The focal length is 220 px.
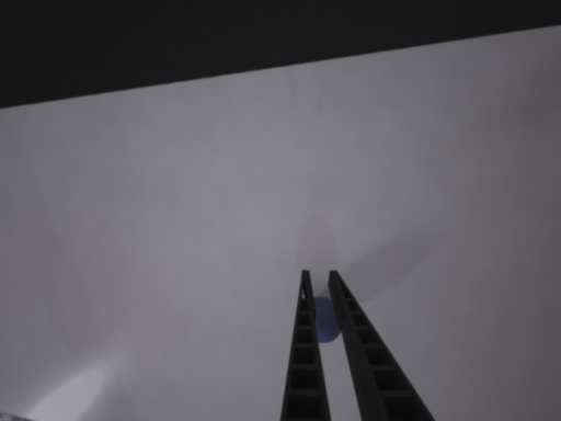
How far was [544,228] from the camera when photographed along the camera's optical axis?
0.19m

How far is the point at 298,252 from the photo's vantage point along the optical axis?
0.23 m

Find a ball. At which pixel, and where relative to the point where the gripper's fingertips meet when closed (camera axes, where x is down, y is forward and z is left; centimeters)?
(325, 320), offset (4.5, 2.6, -1.1)

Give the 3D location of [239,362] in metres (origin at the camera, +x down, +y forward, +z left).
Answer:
(0.173, 0.250, 0.047)

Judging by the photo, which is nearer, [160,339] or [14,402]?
[160,339]

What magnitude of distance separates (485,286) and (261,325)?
22.1 cm

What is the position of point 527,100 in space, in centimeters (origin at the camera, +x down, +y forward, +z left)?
(-9.1, 18.1, -20.4)

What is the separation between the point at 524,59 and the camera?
0.18 m

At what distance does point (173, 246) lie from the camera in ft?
0.81

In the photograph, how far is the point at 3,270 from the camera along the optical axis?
28.7cm

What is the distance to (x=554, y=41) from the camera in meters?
0.17

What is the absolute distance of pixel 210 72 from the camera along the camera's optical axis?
92.7 cm

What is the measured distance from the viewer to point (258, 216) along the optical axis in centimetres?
22.7

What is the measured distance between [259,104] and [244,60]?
2.836 feet

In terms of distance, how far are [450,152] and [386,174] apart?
0.06 meters

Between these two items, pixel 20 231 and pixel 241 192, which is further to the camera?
pixel 20 231

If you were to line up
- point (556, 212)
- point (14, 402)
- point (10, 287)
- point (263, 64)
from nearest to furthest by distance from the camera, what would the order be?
point (556, 212) → point (10, 287) → point (14, 402) → point (263, 64)

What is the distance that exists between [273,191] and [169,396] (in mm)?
284
